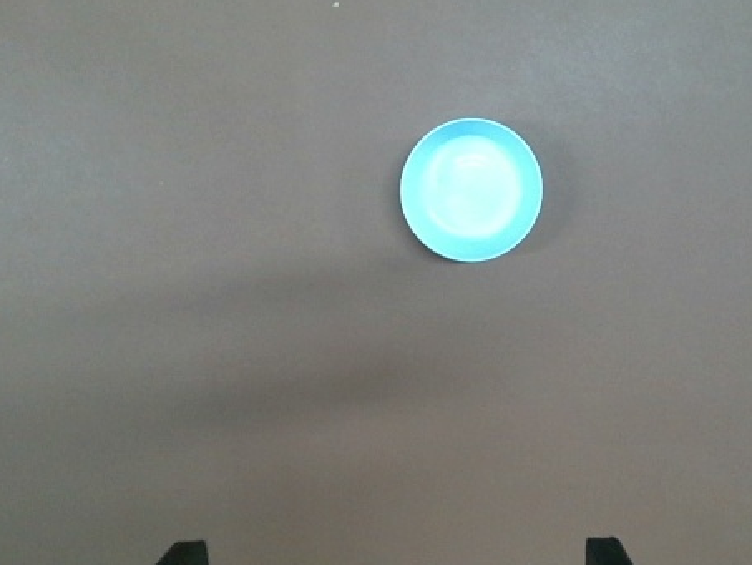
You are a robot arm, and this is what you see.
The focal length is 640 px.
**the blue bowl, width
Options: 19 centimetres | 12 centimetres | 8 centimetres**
12 centimetres

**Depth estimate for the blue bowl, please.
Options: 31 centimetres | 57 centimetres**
57 centimetres

